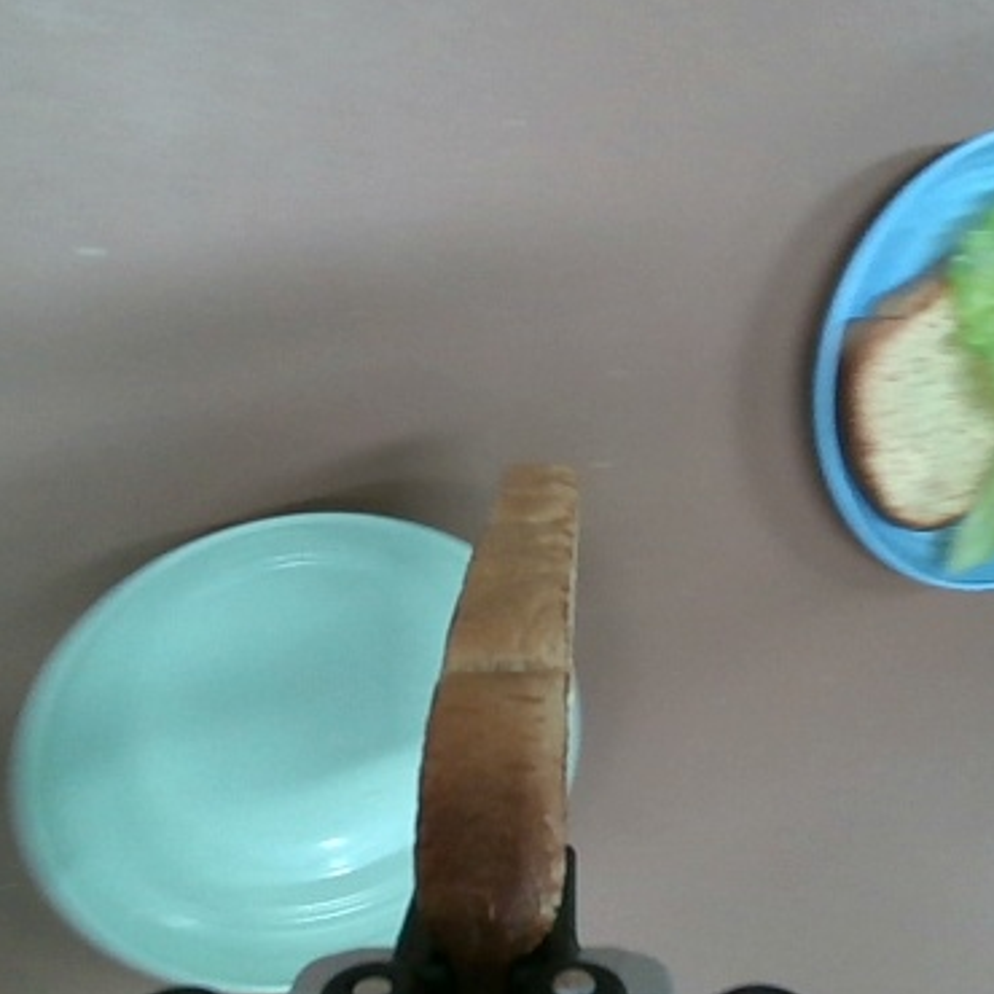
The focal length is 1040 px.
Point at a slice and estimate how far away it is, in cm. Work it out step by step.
Pixel: (495, 745)
Edges: (421, 800), (569, 808)
Size in pixels = sqrt((569 - 421)**2 + (808 - 800)**2) = 148 px
Real size ~ 1.9 cm
Distance from the camera = focal length * real size / size in pixels = 1040 * 1.9 / 148 = 13.4 cm
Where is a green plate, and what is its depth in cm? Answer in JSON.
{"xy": [208, 745], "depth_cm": 39.0}
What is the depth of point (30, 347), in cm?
33.7
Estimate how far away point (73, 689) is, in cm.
35.8
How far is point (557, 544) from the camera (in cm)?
17.9
